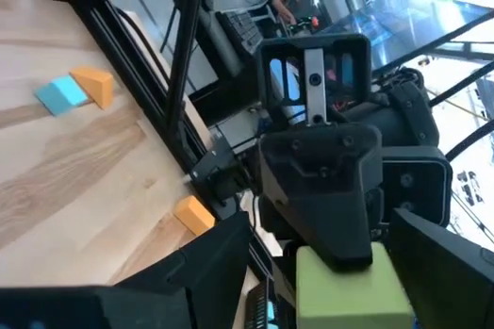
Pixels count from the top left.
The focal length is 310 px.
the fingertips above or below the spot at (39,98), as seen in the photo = below
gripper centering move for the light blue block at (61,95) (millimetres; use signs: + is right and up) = (-261, 16)
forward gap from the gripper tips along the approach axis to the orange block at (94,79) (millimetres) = 316
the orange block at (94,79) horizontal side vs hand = left
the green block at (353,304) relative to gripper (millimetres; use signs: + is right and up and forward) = (6, -6, -31)
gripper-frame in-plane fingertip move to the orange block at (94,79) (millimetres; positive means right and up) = (-264, 28)
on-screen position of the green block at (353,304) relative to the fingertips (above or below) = below
